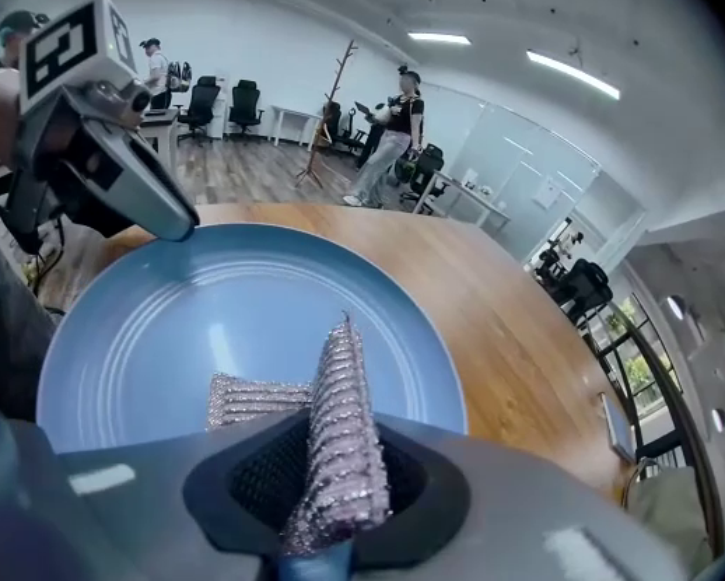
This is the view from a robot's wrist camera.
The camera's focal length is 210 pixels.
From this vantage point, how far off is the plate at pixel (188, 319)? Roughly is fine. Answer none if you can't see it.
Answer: Approx. 0.1 metres.
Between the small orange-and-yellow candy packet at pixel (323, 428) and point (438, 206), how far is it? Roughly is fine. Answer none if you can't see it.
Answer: none
